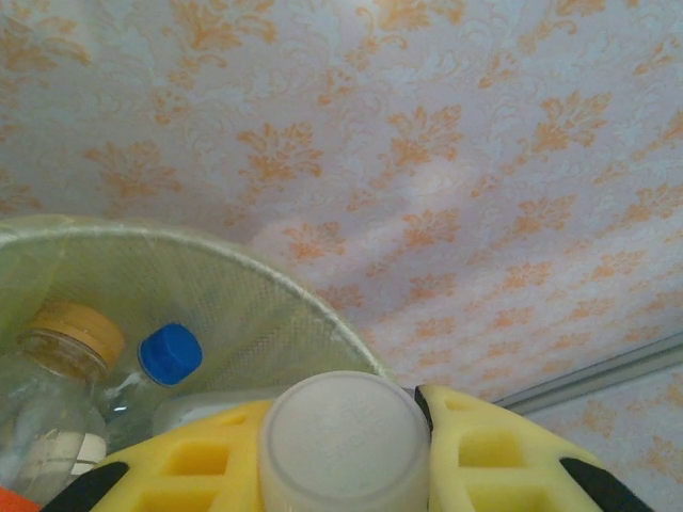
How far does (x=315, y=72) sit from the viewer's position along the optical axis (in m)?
0.227

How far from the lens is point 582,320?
20.58 inches

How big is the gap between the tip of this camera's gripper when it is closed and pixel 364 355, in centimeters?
13.0

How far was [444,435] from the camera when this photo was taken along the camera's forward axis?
70 mm

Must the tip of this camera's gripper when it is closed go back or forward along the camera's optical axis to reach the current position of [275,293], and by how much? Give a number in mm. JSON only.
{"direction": "forward", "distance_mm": 126}

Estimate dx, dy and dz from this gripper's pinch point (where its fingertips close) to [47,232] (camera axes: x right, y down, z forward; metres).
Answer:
(-0.109, -0.044, 0.061)

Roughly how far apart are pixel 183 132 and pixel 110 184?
67 mm

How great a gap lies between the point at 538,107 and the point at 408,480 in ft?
0.850

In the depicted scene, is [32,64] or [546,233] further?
[546,233]

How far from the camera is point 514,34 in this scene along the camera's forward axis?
0.724 ft

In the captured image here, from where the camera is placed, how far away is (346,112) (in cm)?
24.9

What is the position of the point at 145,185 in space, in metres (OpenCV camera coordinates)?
(-0.127, -0.048, 0.278)

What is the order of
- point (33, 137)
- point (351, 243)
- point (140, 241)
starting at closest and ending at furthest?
1. point (140, 241)
2. point (33, 137)
3. point (351, 243)

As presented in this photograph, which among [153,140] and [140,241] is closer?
[140,241]

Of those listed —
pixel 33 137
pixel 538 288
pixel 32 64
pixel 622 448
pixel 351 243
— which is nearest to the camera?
pixel 32 64

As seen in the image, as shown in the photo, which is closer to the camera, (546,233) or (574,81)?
(574,81)

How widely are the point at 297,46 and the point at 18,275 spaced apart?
16.3 cm

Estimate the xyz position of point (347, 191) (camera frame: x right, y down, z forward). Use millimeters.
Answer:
(8, -47, 302)

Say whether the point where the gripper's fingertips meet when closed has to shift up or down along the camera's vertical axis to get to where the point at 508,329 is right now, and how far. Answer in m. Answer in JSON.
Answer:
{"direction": "down", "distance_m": 0.055}

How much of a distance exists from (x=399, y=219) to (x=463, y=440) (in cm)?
27.0

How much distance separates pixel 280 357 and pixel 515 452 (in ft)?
0.606

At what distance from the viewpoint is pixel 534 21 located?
21.6 cm

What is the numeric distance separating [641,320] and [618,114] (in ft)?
1.270

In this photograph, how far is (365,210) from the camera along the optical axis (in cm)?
32.0

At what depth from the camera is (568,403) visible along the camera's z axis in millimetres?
690

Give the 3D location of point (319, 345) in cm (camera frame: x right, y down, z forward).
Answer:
(-0.9, 4.7, 22.6)

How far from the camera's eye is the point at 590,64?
0.239m
